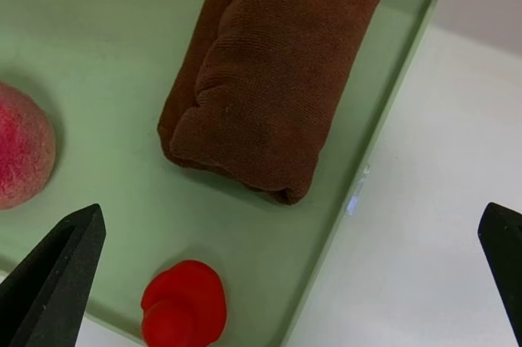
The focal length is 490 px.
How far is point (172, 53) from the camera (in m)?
0.288
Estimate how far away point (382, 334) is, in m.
0.265
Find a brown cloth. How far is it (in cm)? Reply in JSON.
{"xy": [285, 13], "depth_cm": 21.7}
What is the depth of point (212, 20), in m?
0.252
